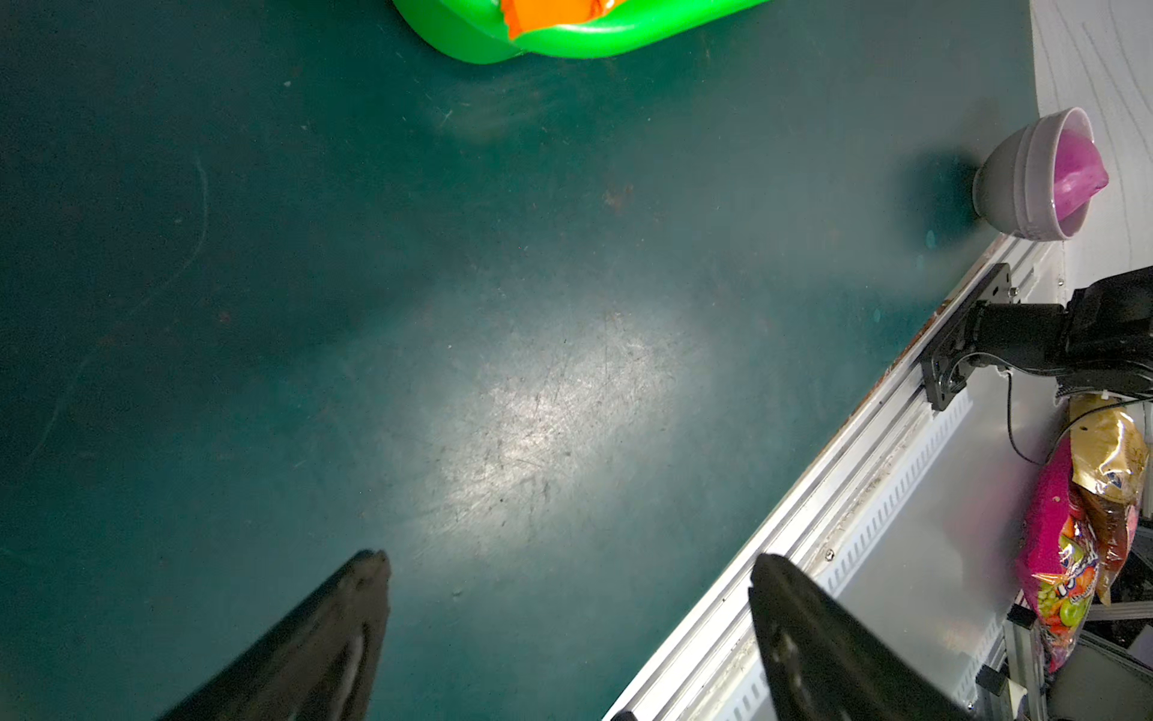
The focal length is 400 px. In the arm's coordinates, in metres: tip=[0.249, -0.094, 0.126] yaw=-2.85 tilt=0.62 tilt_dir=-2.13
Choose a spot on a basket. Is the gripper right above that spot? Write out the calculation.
Basket: pixel (561, 44)
Where the gripper would land: (459, 443)
Offset right in the picture ≈ 0.010 m
Offset up in the picture ≈ 0.127 m
Picture right, in the arm's axes = (cos(yaw), sin(yaw)) = (cos(-2.85), sin(-2.85)) = (-0.958, -0.287)
Picture up, in the arm's axes = (-sin(yaw), cos(yaw)) = (0.287, -0.958)
Move = offset right × picture right + offset up × picture up = 0.010 × (-0.958, -0.287) + 0.127 × (0.287, -0.958) = (0.027, -0.125) m
Goal = tip + move = (0.249, -0.094) + (0.027, -0.125) = (0.276, -0.219) m
Length of the move = √(0.027² + (-0.125)²) = 0.128 m
Lined up (within 0.02 m)? 0.128 ≥ 0.02, so no
